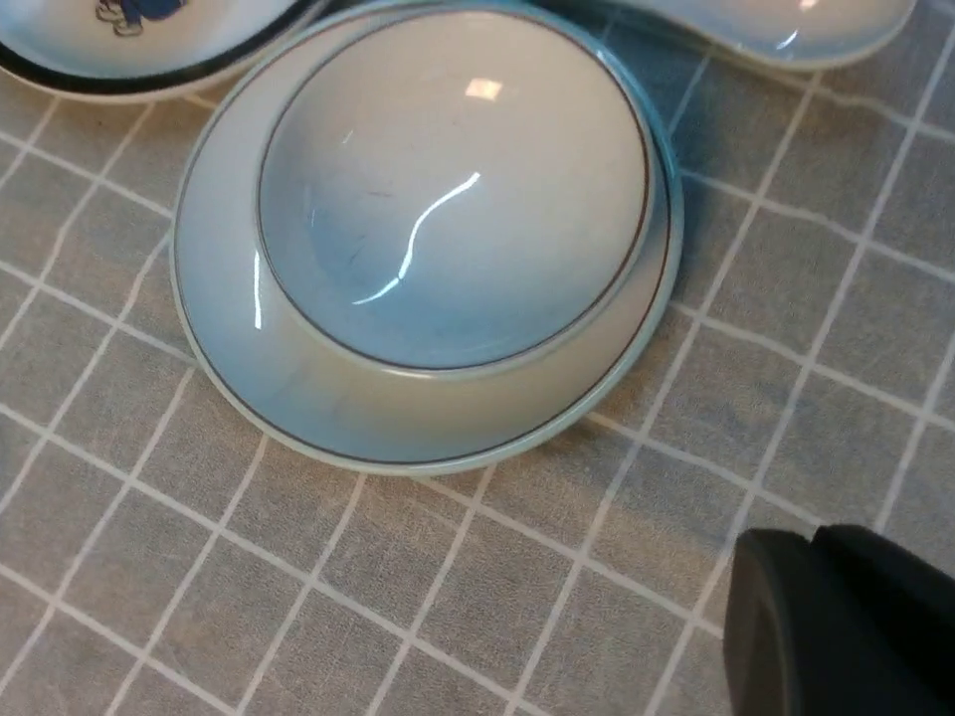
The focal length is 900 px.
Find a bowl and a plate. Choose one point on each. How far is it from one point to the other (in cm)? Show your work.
Bowl: pixel (461, 170), depth ≈ 33.1 cm
Plate: pixel (386, 424), depth ≈ 30.6 cm
Offset in the image plane ≈ 9.6 cm
Depth offset = 33.1 - 30.6 = 2.5 cm
Total distance = sqrt(offset in the image plane^2 + depth offset^2) = sqrt(9.6^2 + 2.5^2) = 9.9 cm
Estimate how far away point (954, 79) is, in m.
0.325
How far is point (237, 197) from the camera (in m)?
0.332
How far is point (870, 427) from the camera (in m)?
0.297
